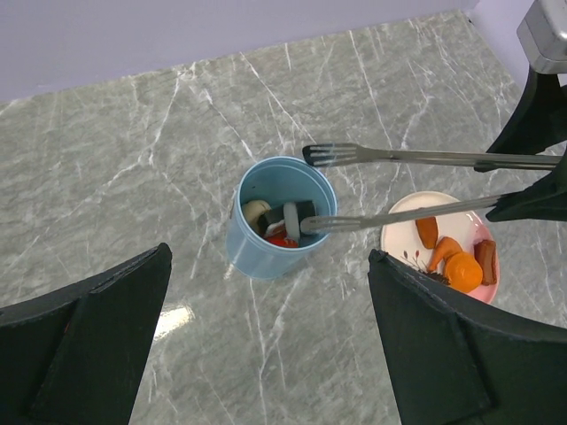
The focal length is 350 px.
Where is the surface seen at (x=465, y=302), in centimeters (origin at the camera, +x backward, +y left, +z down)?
(-8.9, -4.7, 2.3)

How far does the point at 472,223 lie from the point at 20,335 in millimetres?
637

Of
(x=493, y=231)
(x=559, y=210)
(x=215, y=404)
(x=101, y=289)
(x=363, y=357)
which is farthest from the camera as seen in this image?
(x=493, y=231)

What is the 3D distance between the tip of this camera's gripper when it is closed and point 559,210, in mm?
256

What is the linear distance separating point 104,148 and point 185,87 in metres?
0.163

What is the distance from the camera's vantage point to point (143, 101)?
1.747 ft

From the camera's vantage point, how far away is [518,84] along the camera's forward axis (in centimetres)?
75.9

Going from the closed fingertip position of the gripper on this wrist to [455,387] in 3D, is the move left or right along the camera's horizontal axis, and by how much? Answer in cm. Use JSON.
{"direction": "right", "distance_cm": 4.4}

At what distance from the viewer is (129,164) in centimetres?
49.2

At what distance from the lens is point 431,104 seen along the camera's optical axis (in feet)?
2.210

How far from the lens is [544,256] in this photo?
0.606 metres

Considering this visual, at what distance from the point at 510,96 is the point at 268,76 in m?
0.531

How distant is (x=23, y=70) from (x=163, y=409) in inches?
18.68

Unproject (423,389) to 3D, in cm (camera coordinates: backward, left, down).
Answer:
(-9.2, -3.8, 4.7)

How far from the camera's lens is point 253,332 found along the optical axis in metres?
0.452

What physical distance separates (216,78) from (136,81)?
0.126 metres

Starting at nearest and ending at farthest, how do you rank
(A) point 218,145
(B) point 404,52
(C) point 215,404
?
(C) point 215,404
(A) point 218,145
(B) point 404,52

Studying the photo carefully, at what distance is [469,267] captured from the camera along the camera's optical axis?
0.511 m

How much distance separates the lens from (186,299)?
447mm

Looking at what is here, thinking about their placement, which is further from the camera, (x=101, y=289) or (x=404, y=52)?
(x=404, y=52)

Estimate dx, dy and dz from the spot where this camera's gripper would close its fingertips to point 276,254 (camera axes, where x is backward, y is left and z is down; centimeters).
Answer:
(-20.4, 0.0, 2.3)

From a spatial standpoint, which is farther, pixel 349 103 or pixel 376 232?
pixel 349 103

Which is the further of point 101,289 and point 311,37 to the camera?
point 311,37

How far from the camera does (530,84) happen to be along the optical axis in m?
0.254

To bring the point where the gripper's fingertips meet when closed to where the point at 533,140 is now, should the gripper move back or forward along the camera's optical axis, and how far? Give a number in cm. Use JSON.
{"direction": "forward", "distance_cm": 14.0}

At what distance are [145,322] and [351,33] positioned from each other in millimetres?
720

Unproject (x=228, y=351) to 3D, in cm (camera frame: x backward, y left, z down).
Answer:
(-43.6, 6.8, 17.3)
